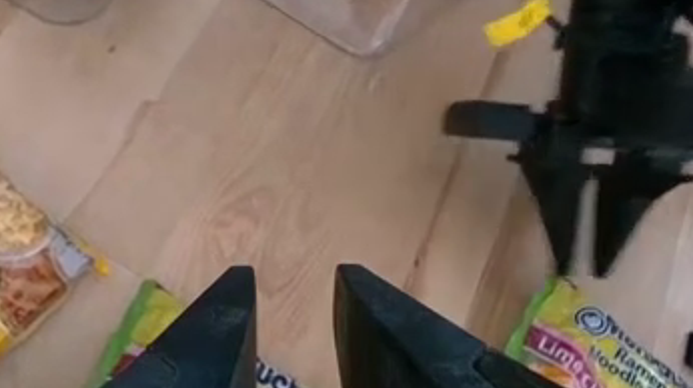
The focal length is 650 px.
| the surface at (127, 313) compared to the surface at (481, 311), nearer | surface at (127, 313) |
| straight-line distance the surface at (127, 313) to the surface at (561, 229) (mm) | 254 |
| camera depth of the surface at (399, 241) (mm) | 416 |
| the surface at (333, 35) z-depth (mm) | 431 |
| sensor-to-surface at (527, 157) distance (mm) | 396 |
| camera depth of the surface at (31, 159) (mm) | 329 |
